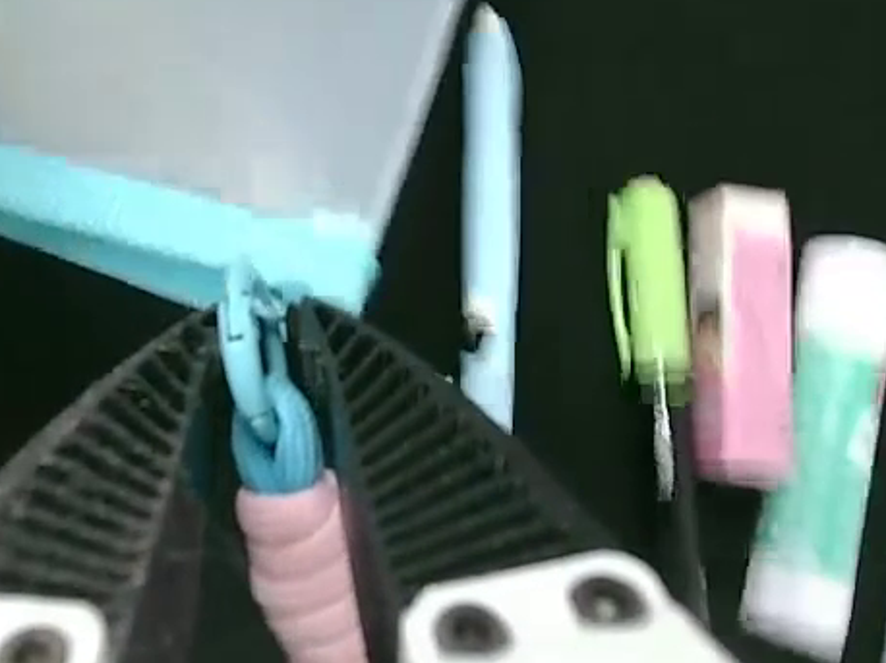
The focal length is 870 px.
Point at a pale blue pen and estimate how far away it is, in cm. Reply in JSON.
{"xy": [490, 200], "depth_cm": 19.9}
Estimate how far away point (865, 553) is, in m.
0.19
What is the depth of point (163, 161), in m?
0.20
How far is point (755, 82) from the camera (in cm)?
21.7
